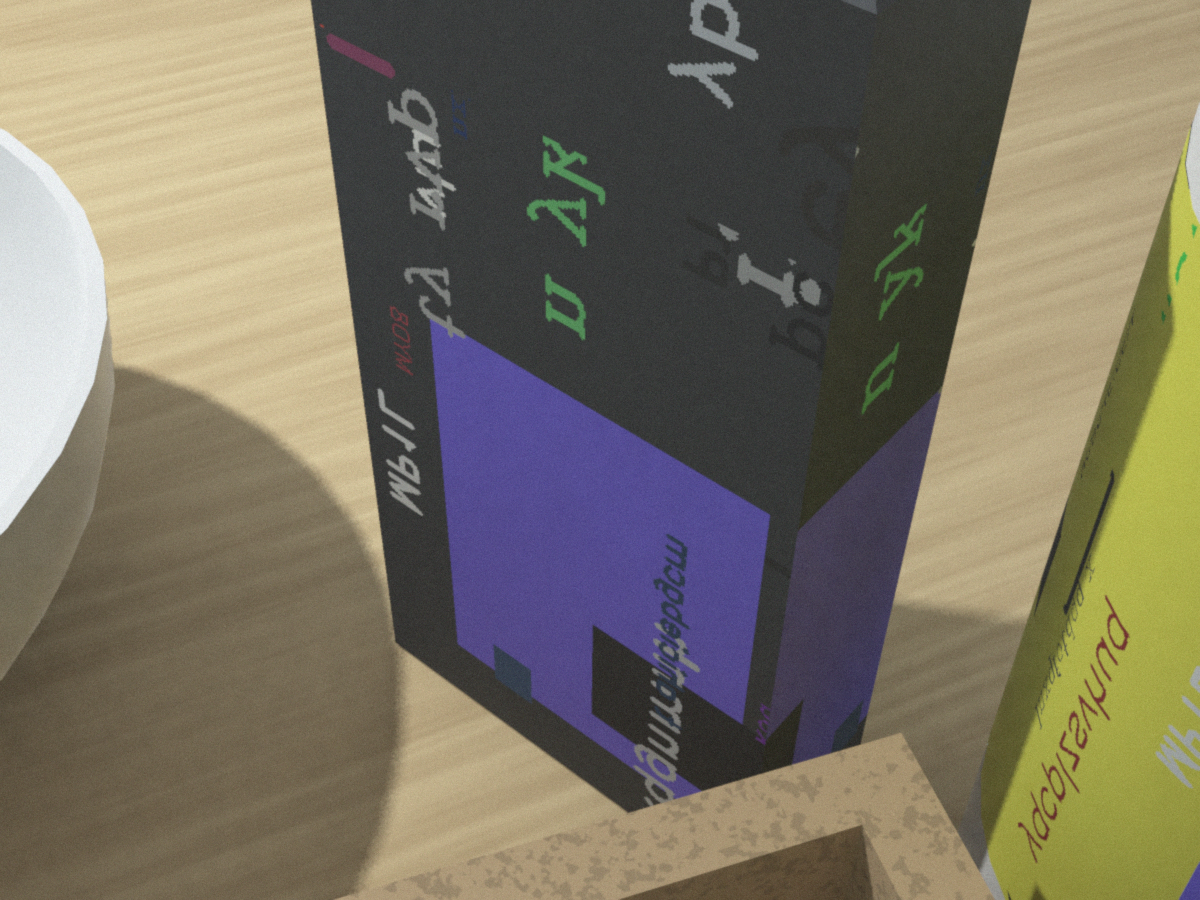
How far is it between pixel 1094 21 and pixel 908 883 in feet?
1.180

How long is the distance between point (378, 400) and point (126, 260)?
162 mm

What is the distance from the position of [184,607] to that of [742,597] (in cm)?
14.2

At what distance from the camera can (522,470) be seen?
243 mm

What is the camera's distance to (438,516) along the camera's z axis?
270 mm

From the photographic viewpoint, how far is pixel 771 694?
0.232 m

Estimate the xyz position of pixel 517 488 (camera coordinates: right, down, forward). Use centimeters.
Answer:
(-1.3, 0.6, 24.7)

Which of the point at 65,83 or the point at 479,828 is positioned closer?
the point at 479,828

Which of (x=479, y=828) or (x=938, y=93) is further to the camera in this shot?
(x=479, y=828)

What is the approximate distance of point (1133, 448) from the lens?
0.175 m

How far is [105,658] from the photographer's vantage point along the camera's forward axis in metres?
0.309

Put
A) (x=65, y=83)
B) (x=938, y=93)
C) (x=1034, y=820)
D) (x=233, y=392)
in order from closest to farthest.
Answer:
1. (x=938, y=93)
2. (x=1034, y=820)
3. (x=233, y=392)
4. (x=65, y=83)

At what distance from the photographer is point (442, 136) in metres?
0.209

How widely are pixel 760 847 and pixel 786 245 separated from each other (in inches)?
2.97

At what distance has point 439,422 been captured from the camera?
0.252m

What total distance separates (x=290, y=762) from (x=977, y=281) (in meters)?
0.208

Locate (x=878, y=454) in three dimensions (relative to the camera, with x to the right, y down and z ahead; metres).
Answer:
(0.038, 0.001, 0.217)

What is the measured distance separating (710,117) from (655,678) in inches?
4.20

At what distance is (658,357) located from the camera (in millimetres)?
205

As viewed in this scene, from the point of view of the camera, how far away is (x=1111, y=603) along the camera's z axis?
0.606ft

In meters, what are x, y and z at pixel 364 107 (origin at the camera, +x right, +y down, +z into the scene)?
(-0.032, -0.047, 0.217)

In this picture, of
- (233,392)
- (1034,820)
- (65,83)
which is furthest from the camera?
(65,83)
